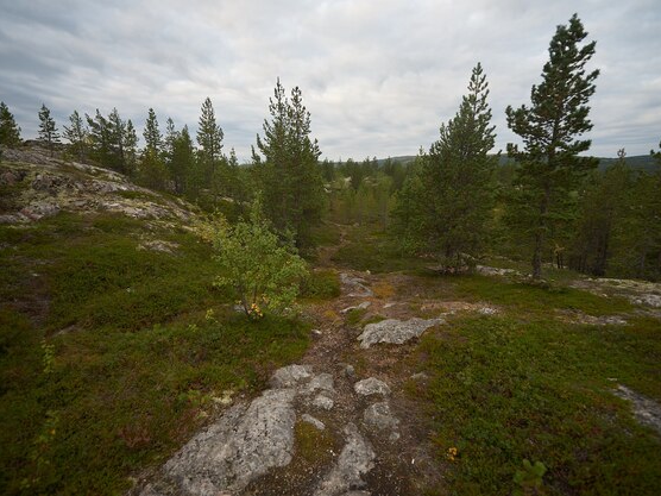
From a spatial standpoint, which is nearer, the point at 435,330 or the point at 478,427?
the point at 478,427

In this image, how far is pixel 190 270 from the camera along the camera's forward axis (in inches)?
858

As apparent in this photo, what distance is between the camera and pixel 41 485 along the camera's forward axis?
6794 millimetres

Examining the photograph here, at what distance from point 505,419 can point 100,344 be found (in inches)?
629

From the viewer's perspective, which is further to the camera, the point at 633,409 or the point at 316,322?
the point at 316,322

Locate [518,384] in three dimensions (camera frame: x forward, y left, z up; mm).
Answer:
(9941, -6610, -4797)

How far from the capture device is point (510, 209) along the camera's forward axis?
852 inches

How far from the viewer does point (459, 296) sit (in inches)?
823

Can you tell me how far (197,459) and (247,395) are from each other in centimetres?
278

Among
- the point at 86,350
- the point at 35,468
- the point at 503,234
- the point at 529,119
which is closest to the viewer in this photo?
the point at 35,468

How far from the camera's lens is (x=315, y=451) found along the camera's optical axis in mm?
8111

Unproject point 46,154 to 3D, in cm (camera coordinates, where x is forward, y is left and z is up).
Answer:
(6314, 6274, 2078)

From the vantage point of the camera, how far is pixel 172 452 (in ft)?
26.4

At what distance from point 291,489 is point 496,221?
2560cm

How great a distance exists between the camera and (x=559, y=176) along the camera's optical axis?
19.4 metres

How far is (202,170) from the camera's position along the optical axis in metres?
51.8

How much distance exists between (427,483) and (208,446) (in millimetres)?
6038

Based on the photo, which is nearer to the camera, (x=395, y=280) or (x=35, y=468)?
(x=35, y=468)

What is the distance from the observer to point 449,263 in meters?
26.1

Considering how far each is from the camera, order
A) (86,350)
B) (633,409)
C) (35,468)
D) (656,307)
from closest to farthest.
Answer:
(35,468)
(633,409)
(86,350)
(656,307)

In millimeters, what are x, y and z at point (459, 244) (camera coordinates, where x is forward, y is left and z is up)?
(25733, -11702, 322)

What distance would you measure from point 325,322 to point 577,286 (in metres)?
20.8

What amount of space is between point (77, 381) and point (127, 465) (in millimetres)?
4362
